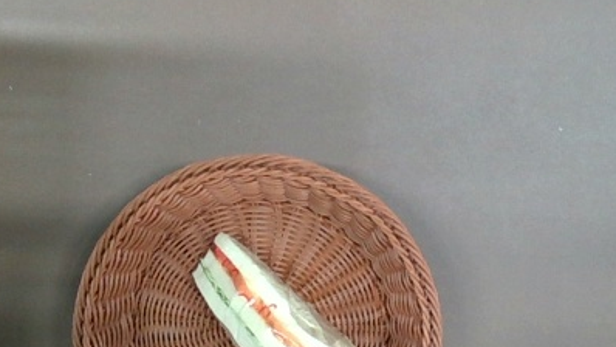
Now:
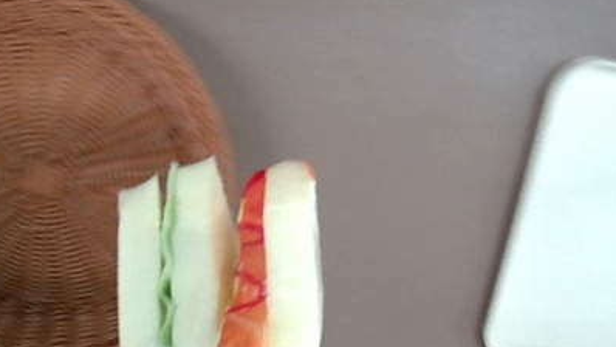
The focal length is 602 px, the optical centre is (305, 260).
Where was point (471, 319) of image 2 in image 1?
out of view
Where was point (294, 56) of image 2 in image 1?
[479, 211]
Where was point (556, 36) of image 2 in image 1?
out of view
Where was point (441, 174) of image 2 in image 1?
[612, 307]
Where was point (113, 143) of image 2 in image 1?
[323, 293]
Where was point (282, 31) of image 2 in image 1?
[468, 191]
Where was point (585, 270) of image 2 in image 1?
out of view
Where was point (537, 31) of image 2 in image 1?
out of view
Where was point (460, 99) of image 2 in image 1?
out of view
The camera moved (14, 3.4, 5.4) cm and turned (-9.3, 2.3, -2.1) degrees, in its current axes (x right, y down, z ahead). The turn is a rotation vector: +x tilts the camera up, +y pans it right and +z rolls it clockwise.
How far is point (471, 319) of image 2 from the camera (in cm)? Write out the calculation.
Match in image 1: out of view, so can't triangulate
Depth by eye ≈ 53.5 cm
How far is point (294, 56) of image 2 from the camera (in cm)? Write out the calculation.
Match in image 1: (479, 211)
Lens distortion: small
With the camera's turn undone = (479, 211) rotated by (9.3, -2.3, 2.1) degrees = (461, 118)
Disparity in x = 461 - 294 = 167 px
Pixels from centre = 461 - 305 = 156 px
Depth = (focal length · move right - pixels from centre · move ahead) / disparity = (602 · 14 - 156 · 5.4) / 167 = (8428 - 842.4) / 167 = 7585.6 / 167 = 45.4 cm
